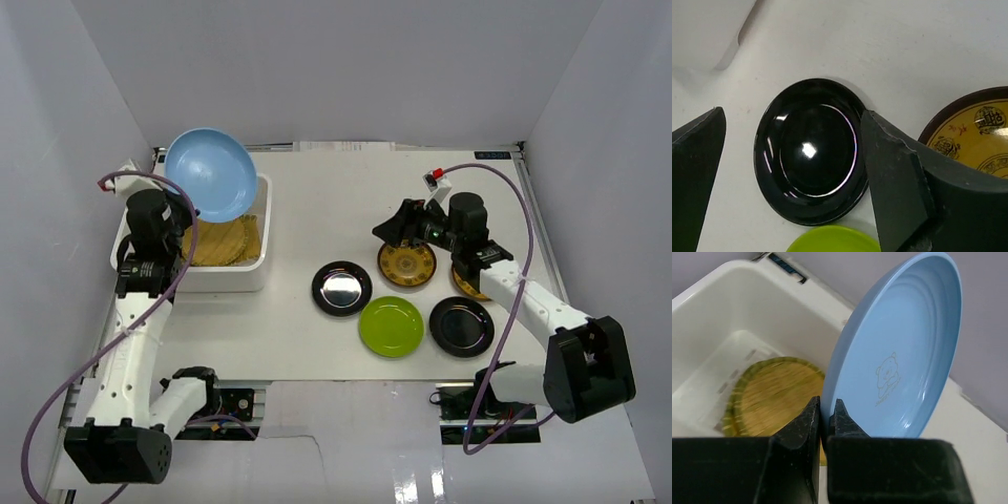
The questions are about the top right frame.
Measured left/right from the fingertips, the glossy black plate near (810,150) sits 0.4 inches to the right.
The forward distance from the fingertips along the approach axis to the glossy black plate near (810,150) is 3.1 inches.
